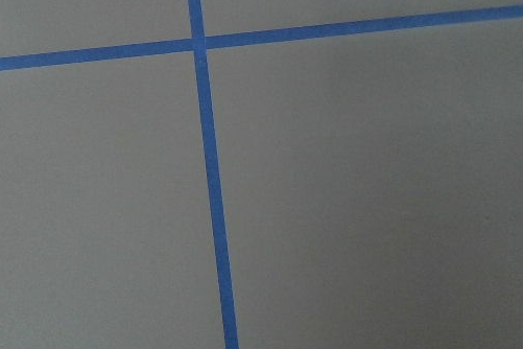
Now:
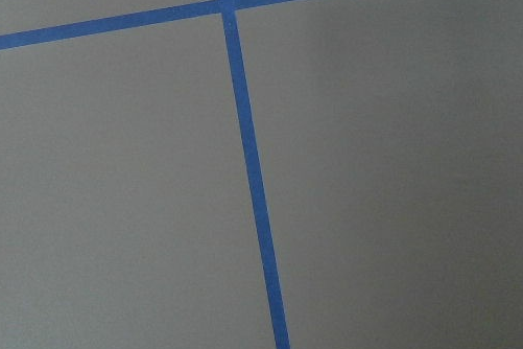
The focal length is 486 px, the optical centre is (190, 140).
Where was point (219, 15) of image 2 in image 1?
[192, 52]
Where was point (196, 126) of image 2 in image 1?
[164, 154]
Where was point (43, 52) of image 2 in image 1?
[25, 77]
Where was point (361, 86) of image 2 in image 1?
[318, 125]
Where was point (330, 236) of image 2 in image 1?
[283, 264]
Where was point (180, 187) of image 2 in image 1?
[145, 210]
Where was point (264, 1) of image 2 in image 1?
[233, 43]
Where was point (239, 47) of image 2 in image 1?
[208, 83]
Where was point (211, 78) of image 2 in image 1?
[180, 110]
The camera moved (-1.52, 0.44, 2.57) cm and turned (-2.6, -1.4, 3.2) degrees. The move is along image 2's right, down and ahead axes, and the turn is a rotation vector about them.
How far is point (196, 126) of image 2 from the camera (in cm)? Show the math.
In image 1: (164, 154)
Lens distortion: small
Without the rotation = (164, 154) rotated by (2.6, 1.4, -3.2) degrees = (176, 133)
Parallax in x = 176 - 196 = -20 px
Pixels from centre = 176 - 190 = -14 px
Depth = (focal length · move right - pixels from centre · move ahead) / parallax = (486 · (-1.52) - (-14) · 2.57) / (-20) = (-738.72 - (-35.98)) / (-20) = -702.74 / (-20) = 35.1 cm
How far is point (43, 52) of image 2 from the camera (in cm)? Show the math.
In image 1: (25, 77)
Lens distortion: small
Without the rotation = (25, 77) rotated by (2.6, 1.4, -3.2) degrees = (33, 64)
Parallax in y = 64 - 52 = 12 px
Pixels from centre = 64 - 140 = -76 px
Depth = (focal length · move down - pixels from centre · move ahead) / parallax = (486 · 0.44 - (-76) · 2.57) / 12 = (213.84 - (-195.32)) / 12 = 409.16 / 12 = 34.1 cm
